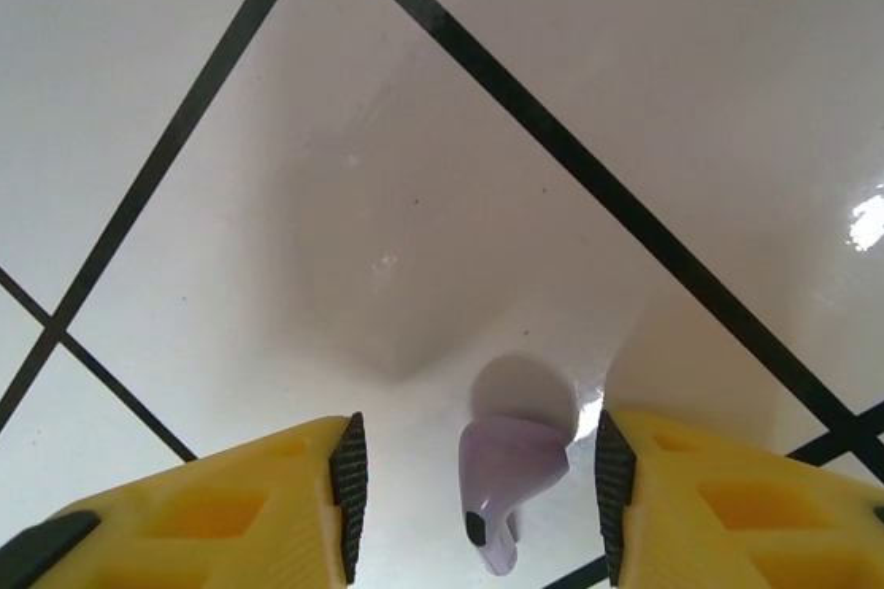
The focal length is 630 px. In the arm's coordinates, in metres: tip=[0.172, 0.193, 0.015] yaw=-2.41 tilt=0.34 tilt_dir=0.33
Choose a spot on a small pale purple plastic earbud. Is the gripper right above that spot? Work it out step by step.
Small pale purple plastic earbud: pixel (515, 458)
Spot straight below the gripper: (490, 424)
Error right in the image ≈ 0.004 m
Error up in the image ≈ -0.004 m
Image right, in the arm's axes = (cos(yaw), sin(yaw)) = (cos(-2.41), sin(-2.41)) = (-0.744, -0.668)
Image up, in the arm's axes = (-sin(yaw), cos(yaw)) = (0.668, -0.744)
Move = error right × image right + error up × image up = 0.004 × (-0.744, -0.668) + (-0.004) × (0.668, -0.744) = (-0.006, 0.000) m
Target = tip + move = (0.172, 0.193) + (-0.006, 0.000) = (0.166, 0.193) m
Distance to move = √((-0.006)² + 0.000²) = 0.006 m
Lined up (within 0.02 m)? 0.006 < 0.02, so yes
